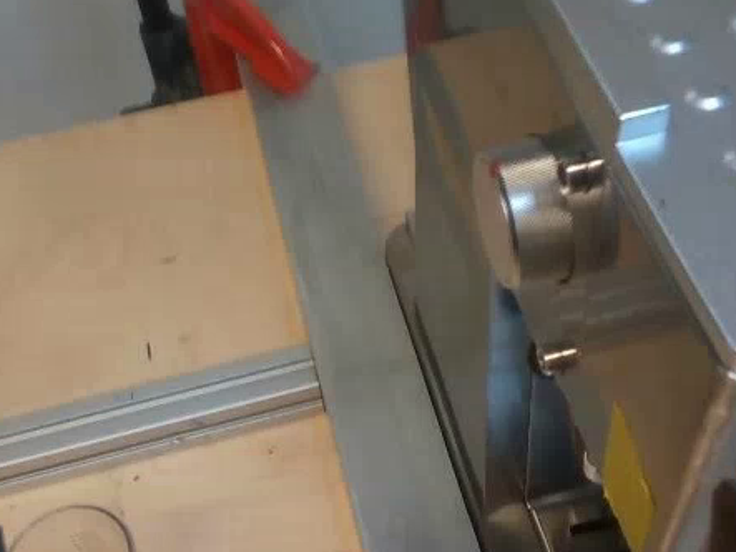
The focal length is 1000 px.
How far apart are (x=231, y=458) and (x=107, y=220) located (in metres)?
0.211

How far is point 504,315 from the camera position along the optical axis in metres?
0.352

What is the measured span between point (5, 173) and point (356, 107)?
9.83 inches

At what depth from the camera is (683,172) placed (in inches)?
7.62

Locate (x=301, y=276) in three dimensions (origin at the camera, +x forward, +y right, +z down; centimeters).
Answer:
(55.6, -3.7, 0.0)

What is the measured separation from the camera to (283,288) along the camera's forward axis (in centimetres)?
61.8

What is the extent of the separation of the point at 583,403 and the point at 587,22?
3.90 inches

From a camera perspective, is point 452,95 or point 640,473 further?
point 452,95

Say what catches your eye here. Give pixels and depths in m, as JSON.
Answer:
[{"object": "round metal knob", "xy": [542, 211], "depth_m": 0.238}, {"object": "wooden table", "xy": [60, 270], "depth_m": 0.643}, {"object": "long metal rail", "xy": [343, 353], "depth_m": 0.519}, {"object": "espresso machine", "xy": [675, 103], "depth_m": 0.203}, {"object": "yellow label", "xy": [627, 478], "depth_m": 0.243}, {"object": "red clamp", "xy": [243, 29], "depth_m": 0.667}]

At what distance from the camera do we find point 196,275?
2.071 ft

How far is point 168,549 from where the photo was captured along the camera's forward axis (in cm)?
50.8

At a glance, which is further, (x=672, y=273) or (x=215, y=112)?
(x=215, y=112)

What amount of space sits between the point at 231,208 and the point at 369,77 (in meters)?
0.145

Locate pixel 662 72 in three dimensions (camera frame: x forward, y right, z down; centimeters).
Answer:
(20.7, 5.8, -4.0)

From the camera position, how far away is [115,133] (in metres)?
0.723

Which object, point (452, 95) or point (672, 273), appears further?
point (452, 95)

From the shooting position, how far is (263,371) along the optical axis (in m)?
0.547

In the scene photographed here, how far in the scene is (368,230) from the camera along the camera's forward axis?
1.885ft
